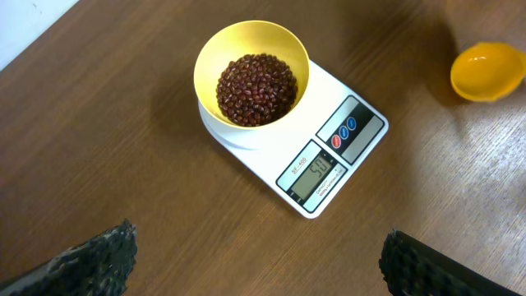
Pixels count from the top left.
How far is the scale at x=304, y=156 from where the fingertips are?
0.222 metres.
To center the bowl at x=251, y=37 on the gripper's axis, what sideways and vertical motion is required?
Left by 0.014 metres, up by 0.053 metres.
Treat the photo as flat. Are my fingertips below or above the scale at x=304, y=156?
Below.
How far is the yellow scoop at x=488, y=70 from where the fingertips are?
0.369 metres.
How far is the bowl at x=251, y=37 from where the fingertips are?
0.258 metres.
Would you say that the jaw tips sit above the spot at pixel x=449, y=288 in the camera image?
Yes.
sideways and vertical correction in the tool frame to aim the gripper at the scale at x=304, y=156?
Right by 0.048 metres, down by 0.073 metres.
